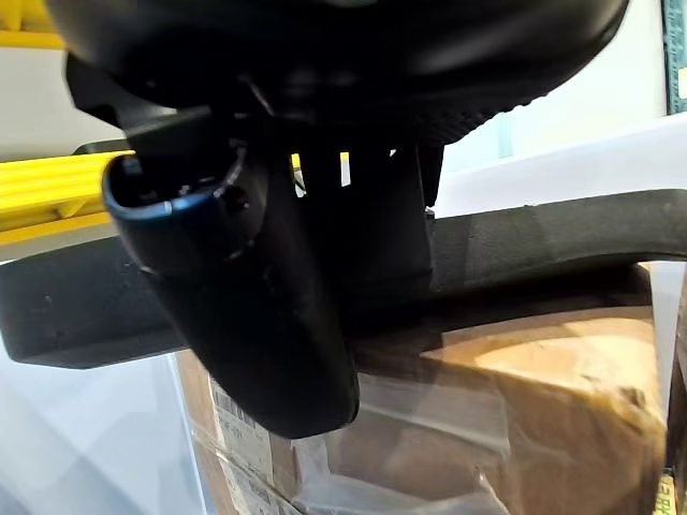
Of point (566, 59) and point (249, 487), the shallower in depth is point (566, 59).
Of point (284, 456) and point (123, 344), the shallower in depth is point (123, 344).
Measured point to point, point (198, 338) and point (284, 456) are 0.089 metres apart.
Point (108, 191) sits 0.053 metres from the camera.
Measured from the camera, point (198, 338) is 0.065 metres away.
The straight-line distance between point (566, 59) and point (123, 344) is 0.111 metres.
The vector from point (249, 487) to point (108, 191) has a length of 0.151 metres.
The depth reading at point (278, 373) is 0.072 metres.
